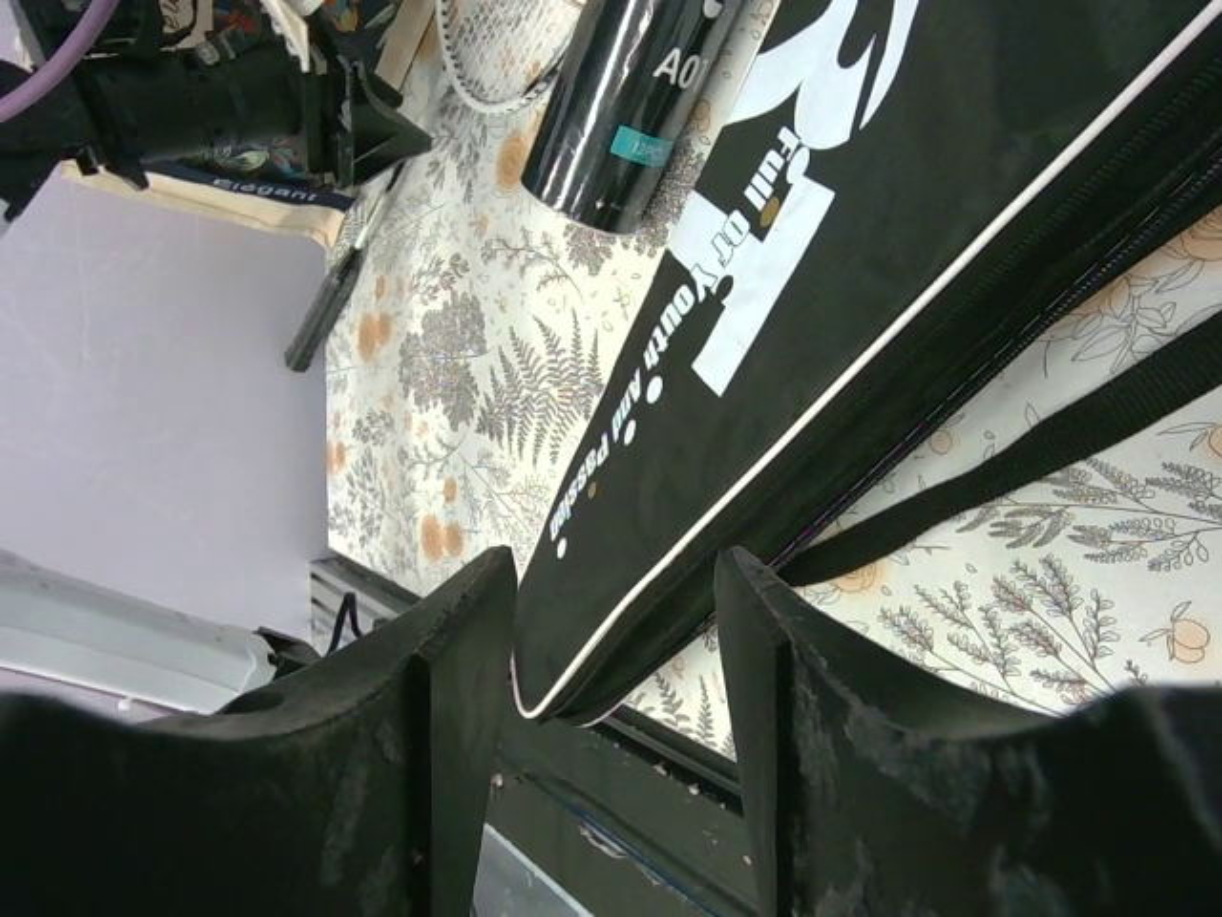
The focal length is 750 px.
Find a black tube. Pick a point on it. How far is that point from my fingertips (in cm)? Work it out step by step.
Where the fingertips would meet: at (609, 564), depth ≈ 14.9 cm
Black tube: at (642, 56), depth ≈ 32.9 cm
Forward = object depth − fingertip depth = 32.9 − 14.9 = 18.0 cm
Right of the fingertips ≈ 1.2 cm
Down from the fingertips ≈ -20.1 cm
Straight-line distance = √(forward² + right² + down²) = √(18.0² + 1.2² + (-20.1)²) = 27.0 cm
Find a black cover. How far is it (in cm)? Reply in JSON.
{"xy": [986, 144], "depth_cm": 20.0}
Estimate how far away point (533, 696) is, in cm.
38.3
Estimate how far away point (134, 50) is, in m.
0.421
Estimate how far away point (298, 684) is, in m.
0.081
